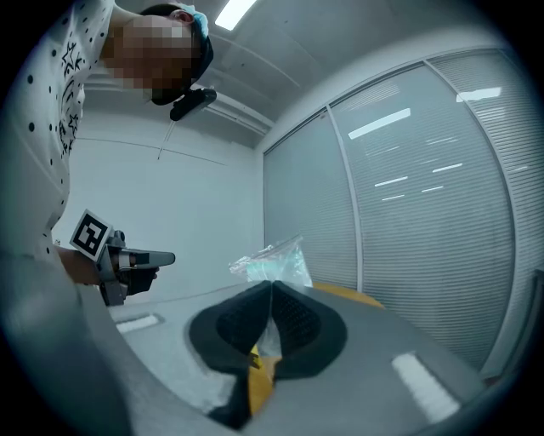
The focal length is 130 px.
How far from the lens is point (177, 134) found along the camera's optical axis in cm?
132.5

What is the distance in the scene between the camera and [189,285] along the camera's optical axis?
1.16 metres

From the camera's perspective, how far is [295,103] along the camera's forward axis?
1.41 m

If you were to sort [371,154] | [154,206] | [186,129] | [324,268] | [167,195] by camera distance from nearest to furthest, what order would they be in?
[371,154] → [324,268] → [154,206] → [167,195] → [186,129]

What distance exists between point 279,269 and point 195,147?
1.99 metres

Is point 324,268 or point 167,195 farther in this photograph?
point 167,195

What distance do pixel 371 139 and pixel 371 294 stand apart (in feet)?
3.65

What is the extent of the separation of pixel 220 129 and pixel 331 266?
2.40 meters

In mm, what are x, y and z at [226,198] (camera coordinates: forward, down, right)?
(1640, -246, -617)

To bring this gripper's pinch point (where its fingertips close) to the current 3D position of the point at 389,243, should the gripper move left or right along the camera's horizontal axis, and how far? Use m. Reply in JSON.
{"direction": "right", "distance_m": 0.740}

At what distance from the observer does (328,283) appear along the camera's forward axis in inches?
35.71

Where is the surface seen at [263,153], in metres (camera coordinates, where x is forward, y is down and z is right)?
(1.847, -0.976, -0.151)

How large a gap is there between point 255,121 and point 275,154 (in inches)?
26.75

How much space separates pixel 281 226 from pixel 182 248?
112.6 centimetres

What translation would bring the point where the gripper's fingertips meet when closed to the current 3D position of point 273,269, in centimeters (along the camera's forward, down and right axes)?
(2.0, 0.1, 0.7)

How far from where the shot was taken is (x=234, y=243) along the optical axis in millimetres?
1584

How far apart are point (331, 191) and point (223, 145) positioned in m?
1.70

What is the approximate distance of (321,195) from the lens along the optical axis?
1068 mm

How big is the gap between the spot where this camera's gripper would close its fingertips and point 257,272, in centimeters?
2.2

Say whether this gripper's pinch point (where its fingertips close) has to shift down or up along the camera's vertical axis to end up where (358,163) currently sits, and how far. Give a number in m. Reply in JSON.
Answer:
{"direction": "up", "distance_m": 0.458}

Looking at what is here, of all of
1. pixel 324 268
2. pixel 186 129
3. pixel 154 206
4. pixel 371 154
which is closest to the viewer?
pixel 371 154

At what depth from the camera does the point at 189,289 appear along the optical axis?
1143 millimetres

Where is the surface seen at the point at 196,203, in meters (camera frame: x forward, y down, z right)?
(1.393, -0.169, -0.907)

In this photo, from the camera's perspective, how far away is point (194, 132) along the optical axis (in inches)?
58.33

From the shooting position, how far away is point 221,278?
138.6cm

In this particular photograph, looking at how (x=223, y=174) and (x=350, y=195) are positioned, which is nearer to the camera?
(x=350, y=195)
